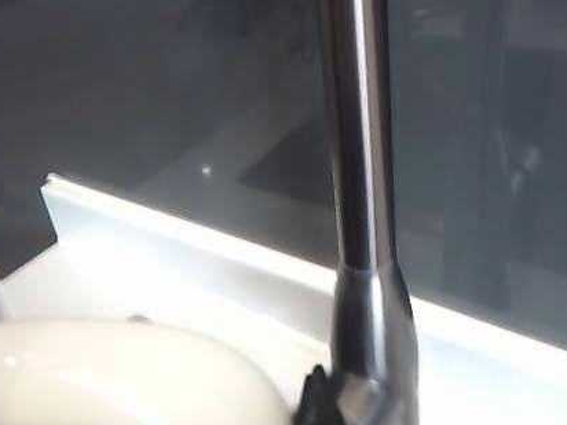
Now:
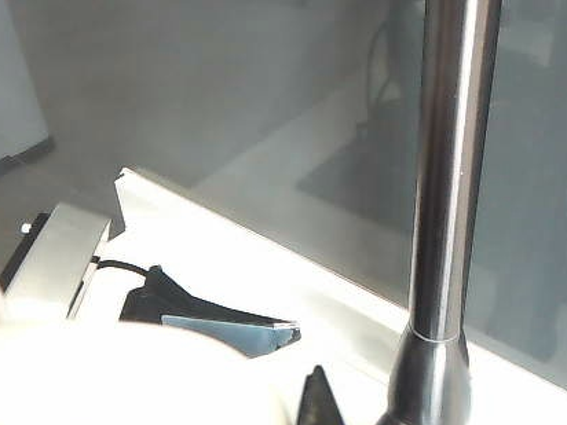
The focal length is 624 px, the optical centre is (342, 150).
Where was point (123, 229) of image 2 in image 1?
[54, 240]
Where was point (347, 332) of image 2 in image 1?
[293, 308]
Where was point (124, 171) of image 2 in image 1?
[50, 176]
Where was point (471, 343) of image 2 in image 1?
[417, 297]
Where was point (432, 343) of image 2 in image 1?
[365, 274]
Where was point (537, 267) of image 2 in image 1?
[471, 203]
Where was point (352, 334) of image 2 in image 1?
[299, 310]
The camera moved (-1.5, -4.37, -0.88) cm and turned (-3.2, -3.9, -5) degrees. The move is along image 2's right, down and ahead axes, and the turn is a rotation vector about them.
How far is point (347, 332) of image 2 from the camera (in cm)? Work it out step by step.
In image 1: (293, 308)
Lens distortion: small
Corrected for the turn = (293, 308) rotated by (3.2, 3.9, 5) degrees = (324, 268)
Disparity in y = 268 - 332 = -64 px
Pixels from centre = 268 - 150 = 118 px
Depth = (focal length × move down - pixels from centre × move ahead) / disparity = (624 × (-4.37) - 118 × (-0.88)) / (-64) = (-2726.88 - (-103.84)) / (-64) = -2623.04 / (-64) = 41.0 cm
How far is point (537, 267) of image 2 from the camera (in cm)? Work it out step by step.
In image 1: (471, 203)
Lens distortion: small
Corrected for the turn = (471, 203) rotated by (3.2, 3.9, 5) degrees = (512, 182)
Disparity in y = 182 - 267 = -85 px
Pixels from centre = 182 - 150 = 32 px
Depth = (focal length × move down - pixels from centre × move ahead) / disparity = (624 × (-4.37) - 32 × (-0.88)) / (-85) = (-2726.88 - (-28.16)) / (-85) = -2698.72 / (-85) = 31.7 cm
